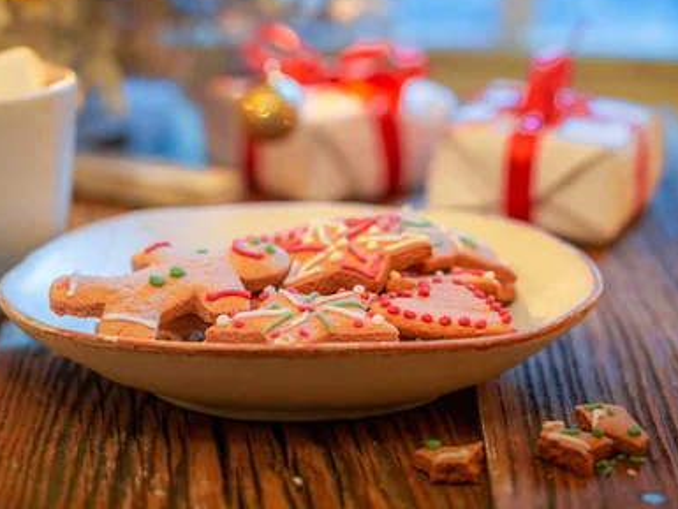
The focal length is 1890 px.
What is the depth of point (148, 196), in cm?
99.9
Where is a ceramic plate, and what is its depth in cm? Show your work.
Position in the image: (293, 367)
Edges: (7, 314), (573, 324)
Apparent size = √((573 - 7)² + (324 - 314)²) = 566 px
Actual size ≈ 20.9 cm
Distance from the camera = focal length · actual size / apparent size = 1890 · 20.9 / 566 = 69.8 cm
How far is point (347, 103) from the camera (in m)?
1.002
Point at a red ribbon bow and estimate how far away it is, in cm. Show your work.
Position in the image: (347, 74)
Edges: (247, 43), (398, 103)
Apparent size = √((398 - 247)² + (103 - 43)²) = 162 px
Actual size ≈ 8.9 cm
Distance from the camera = focal length · actual size / apparent size = 1890 · 8.9 / 162 = 103.8 cm
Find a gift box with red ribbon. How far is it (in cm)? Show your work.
Position in the image: (333, 120)
Edges: (206, 120), (446, 120)
Apparent size = 446 - 206 = 240 px
Actual size ≈ 12.8 cm
Distance from the camera = focal length · actual size / apparent size = 1890 · 12.8 / 240 = 100.8 cm
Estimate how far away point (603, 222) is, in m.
0.916
